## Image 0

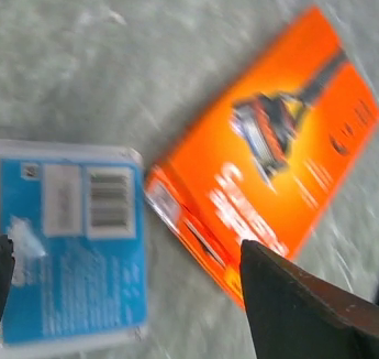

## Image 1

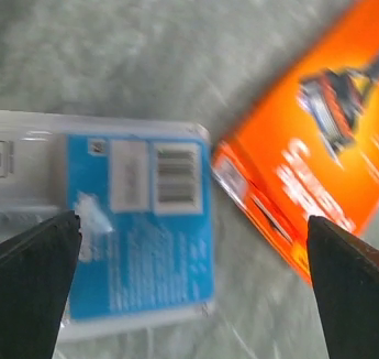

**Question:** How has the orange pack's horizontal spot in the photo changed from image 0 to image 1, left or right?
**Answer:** right

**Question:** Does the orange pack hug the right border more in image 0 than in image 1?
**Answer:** no

